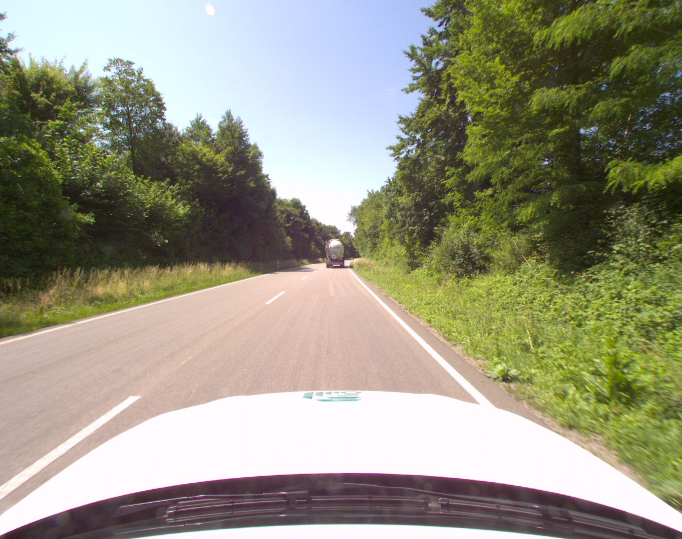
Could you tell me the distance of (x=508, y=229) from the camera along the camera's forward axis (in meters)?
15.8

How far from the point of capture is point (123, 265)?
1875 centimetres

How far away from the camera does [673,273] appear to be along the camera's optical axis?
649 cm

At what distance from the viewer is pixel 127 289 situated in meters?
13.1

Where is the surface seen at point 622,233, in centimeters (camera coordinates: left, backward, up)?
(-672, -885, 87)

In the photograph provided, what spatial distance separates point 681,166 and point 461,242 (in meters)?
10.1

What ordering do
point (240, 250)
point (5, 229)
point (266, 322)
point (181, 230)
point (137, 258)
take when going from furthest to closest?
point (240, 250) > point (181, 230) > point (137, 258) > point (5, 229) > point (266, 322)

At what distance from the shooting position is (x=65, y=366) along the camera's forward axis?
501cm

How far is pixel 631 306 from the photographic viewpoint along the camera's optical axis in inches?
276

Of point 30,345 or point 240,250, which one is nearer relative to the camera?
point 30,345

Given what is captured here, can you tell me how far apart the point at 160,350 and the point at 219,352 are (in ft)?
3.65

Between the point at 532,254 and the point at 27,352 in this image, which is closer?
the point at 27,352

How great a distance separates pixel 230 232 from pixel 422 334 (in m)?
33.4

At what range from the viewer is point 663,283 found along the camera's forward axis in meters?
6.93

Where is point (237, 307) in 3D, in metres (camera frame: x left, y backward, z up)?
(3.24, -11.10, -1.15)

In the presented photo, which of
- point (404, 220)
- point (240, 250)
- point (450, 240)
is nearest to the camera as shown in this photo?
point (450, 240)

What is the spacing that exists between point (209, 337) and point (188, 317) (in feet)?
8.60

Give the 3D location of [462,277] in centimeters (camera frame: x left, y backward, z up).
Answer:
(-572, -1736, -35)

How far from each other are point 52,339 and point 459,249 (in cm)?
1514

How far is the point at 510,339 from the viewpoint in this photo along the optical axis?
6332 millimetres

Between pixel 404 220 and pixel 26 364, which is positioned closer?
pixel 26 364

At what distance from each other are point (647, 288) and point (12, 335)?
12.1m

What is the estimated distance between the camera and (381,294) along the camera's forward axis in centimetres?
1454
